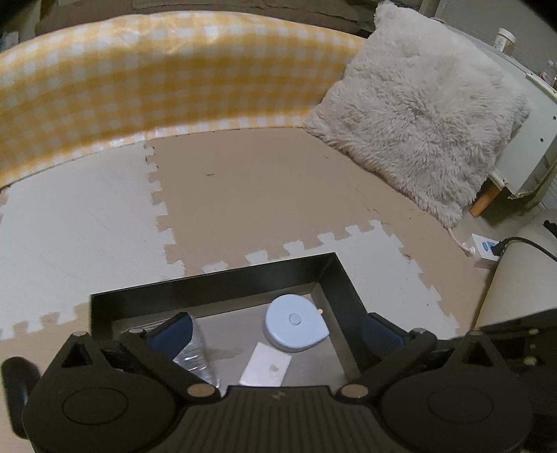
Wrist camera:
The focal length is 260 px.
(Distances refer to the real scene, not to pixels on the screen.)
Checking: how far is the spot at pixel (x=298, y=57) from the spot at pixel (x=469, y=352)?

47.0 centimeters

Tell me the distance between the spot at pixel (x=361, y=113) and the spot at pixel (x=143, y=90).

36.5 centimeters

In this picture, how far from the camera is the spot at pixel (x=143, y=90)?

29.5 centimeters

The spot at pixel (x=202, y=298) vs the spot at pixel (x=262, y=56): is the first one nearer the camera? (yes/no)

yes

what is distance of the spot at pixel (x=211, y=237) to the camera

28.5 centimeters

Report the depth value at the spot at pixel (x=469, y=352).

7.1 centimeters

